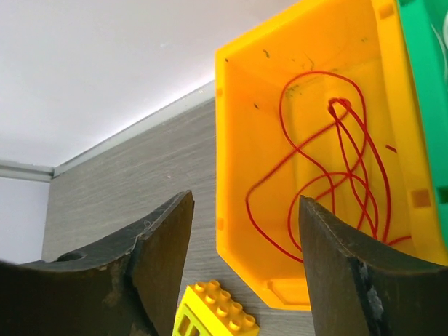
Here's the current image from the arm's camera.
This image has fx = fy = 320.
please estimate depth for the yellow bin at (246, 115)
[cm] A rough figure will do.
22 centimetres.
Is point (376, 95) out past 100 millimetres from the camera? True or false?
True.
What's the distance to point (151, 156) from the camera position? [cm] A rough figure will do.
42 centimetres.
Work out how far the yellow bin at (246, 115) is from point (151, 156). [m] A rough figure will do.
0.23 metres.
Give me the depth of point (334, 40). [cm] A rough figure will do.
20 centimetres.
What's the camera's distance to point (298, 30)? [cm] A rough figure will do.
19 centimetres.
